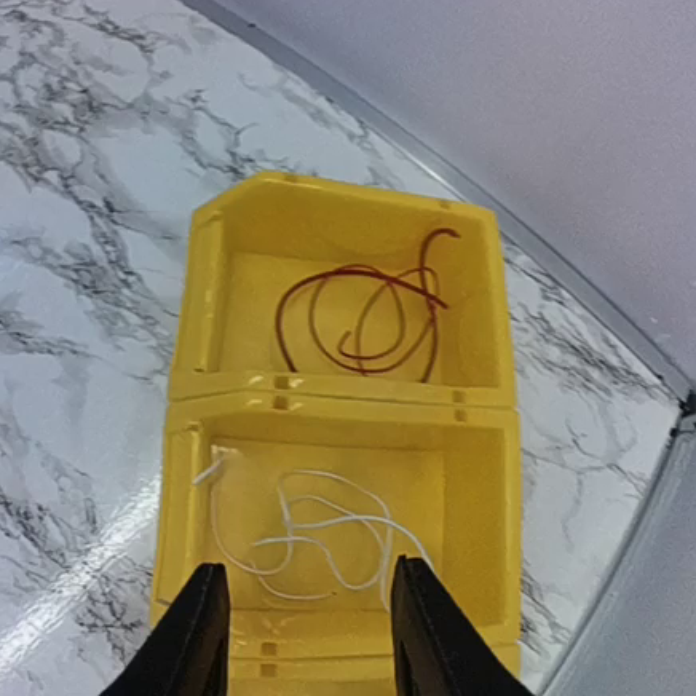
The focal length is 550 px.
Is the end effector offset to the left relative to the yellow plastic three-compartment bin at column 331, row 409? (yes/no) yes
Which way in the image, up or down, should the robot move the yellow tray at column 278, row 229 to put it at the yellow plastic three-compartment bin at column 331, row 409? down
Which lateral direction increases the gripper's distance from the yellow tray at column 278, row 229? right
